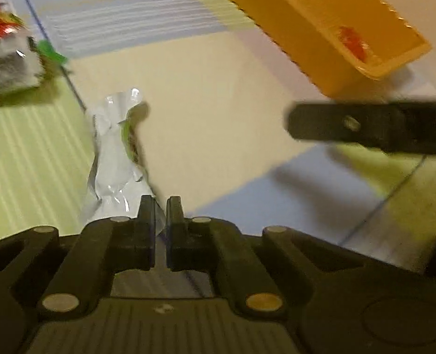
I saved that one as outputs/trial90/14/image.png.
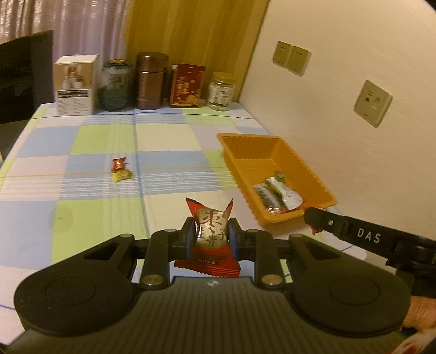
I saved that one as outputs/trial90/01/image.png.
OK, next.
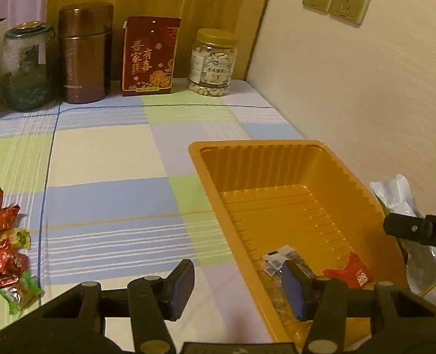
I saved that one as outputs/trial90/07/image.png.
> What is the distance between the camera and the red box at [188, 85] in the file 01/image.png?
666 mm
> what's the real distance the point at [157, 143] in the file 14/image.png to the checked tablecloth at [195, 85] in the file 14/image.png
68 mm
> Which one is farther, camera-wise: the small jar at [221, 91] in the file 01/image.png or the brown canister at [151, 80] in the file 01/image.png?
the small jar
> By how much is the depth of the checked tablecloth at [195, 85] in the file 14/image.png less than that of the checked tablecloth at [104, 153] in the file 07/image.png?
136 mm
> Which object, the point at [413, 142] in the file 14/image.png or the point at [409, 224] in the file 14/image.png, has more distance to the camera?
the point at [409, 224] in the file 14/image.png
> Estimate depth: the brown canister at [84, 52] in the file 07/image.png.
457 mm
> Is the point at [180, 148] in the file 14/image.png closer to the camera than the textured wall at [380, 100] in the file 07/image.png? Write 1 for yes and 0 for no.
1
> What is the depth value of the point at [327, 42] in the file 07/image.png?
463 mm
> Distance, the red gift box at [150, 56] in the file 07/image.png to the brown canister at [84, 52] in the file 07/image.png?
129 mm
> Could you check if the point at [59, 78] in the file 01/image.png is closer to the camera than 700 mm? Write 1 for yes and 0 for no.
1
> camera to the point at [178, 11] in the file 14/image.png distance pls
318 mm
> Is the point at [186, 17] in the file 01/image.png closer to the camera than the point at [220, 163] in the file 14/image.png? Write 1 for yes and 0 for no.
0
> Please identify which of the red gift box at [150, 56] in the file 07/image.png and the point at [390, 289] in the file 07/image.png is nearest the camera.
the point at [390, 289] in the file 07/image.png
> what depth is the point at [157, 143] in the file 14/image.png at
232 mm
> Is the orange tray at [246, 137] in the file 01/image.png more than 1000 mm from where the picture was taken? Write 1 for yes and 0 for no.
0
